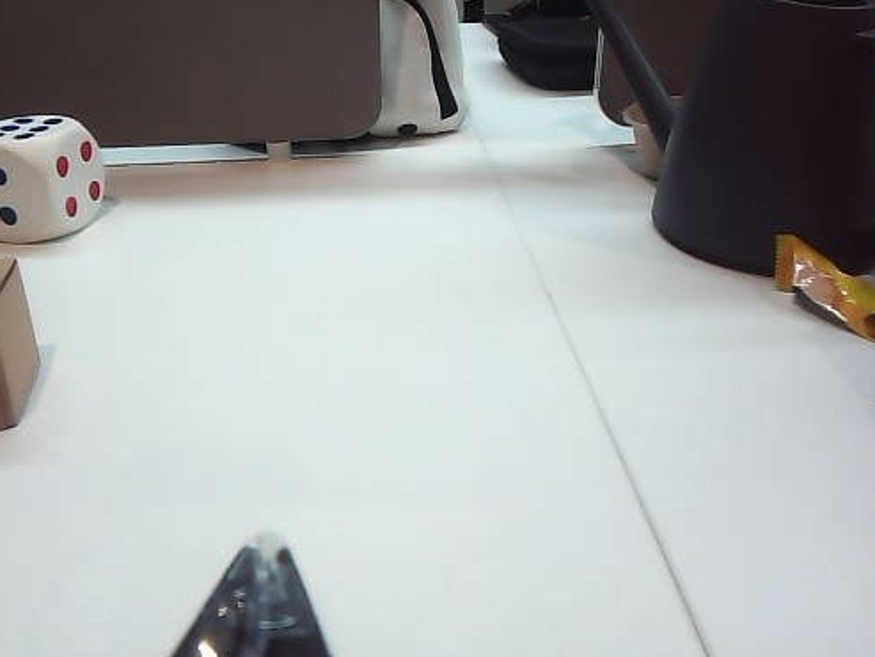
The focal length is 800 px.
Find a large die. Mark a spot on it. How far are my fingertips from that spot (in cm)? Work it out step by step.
Where the fingertips would meet: pixel (264, 549), depth ≈ 9.6 cm
Large die: pixel (31, 176), depth ≈ 60.2 cm
Ahead = object depth − fingertip depth = 60.2 − 9.6 = 50.6 cm
Right of the fingertips ≈ -22.1 cm
Down from the fingertips ≈ -8.1 cm
Straight-line distance = √(ahead² + right² + down²) = √(50.6² + (-22.1)² + (-8.1)²) = 55.8 cm
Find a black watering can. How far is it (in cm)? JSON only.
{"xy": [774, 123], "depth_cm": 49.5}
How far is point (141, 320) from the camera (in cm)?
50.7
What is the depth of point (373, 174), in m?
0.738
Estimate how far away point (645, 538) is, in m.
0.324
